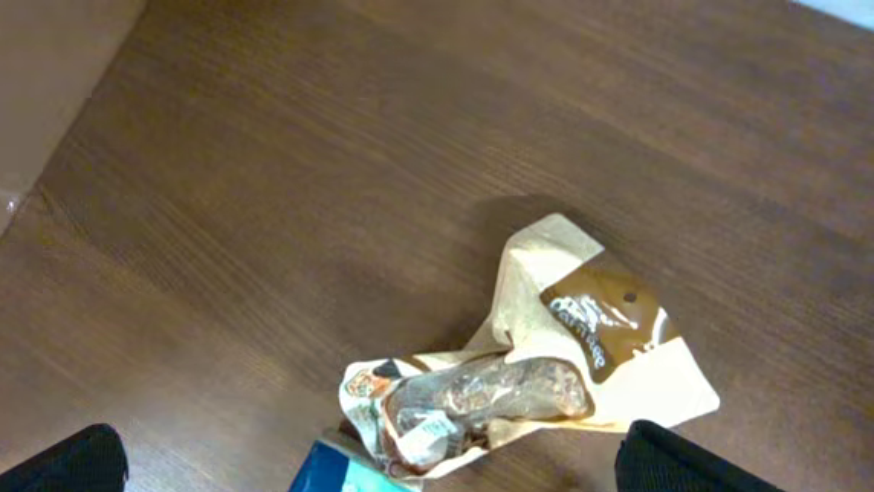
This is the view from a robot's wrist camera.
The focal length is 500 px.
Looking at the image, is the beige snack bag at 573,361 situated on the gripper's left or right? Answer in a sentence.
Aligning the TCP with the beige snack bag at 573,361 requires a shift to the right.
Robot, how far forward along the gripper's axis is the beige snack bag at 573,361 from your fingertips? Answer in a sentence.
Along where the gripper points, the separation between its tips and the beige snack bag at 573,361 is 17.5 centimeters.
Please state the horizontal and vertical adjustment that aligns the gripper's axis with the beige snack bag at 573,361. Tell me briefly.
Move the gripper 11.4 centimeters right and 10.5 centimeters down.
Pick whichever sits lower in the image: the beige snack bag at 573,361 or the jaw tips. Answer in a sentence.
In the image, the jaw tips appear lower than the beige snack bag at 573,361.
